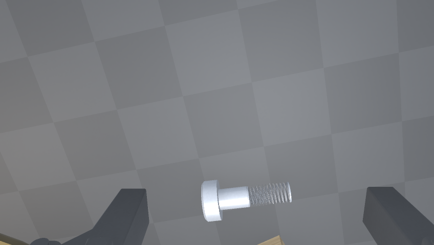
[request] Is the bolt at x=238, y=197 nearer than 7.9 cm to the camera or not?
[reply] Nope.
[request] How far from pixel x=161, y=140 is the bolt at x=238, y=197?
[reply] approx 36 mm
